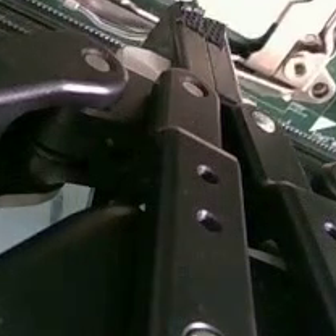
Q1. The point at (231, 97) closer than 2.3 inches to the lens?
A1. no

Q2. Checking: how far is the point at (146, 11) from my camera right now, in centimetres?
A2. 17.8

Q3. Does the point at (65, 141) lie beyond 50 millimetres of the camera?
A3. yes

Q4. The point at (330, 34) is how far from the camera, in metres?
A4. 0.181

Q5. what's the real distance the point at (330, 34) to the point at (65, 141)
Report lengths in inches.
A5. 4.0

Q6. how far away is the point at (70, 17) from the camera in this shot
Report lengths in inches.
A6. 7.1

